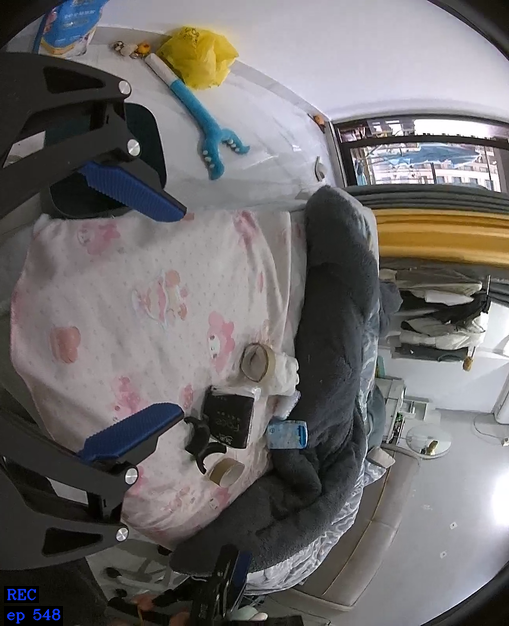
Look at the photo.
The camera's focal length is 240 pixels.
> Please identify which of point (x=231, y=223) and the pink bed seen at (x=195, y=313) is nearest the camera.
The pink bed seen at (x=195, y=313) is nearer.
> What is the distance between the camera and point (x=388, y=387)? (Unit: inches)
83.8 inches.
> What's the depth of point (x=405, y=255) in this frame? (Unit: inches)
Around 64.5 inches.
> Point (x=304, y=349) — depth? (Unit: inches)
17.5 inches.
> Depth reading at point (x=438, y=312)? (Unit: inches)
Depth: 57.2 inches.
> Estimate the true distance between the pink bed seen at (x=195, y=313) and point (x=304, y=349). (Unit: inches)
About 10.3 inches, straight-line.
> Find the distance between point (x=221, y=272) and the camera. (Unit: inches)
Maybe 11.1 inches.
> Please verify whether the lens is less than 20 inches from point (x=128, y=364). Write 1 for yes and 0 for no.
1
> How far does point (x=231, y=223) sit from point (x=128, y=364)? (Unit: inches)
Around 8.5 inches, point to point.
